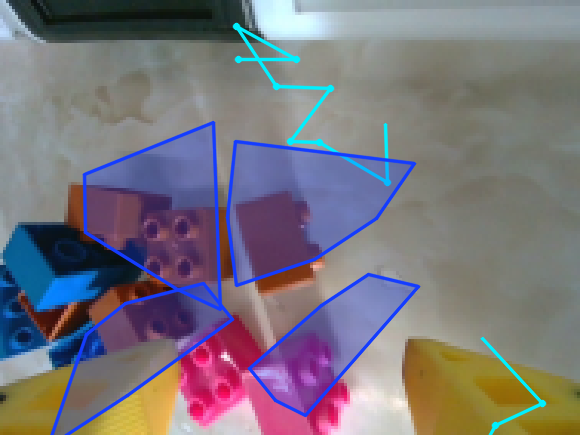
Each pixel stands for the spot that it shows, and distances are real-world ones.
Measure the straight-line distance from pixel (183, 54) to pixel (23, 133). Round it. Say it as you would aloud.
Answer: thirteen centimetres
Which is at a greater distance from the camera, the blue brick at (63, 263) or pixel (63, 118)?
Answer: pixel (63, 118)
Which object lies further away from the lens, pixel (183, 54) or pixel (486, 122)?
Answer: pixel (183, 54)
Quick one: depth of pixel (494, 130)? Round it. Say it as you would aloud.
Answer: twelve centimetres
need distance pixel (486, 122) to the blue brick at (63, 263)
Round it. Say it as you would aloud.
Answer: seventeen centimetres
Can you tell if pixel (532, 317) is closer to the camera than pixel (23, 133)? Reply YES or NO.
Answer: YES
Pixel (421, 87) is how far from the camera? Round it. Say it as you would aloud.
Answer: thirteen centimetres
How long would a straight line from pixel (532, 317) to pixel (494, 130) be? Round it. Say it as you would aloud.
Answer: six centimetres
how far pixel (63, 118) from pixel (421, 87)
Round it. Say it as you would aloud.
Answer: nineteen centimetres
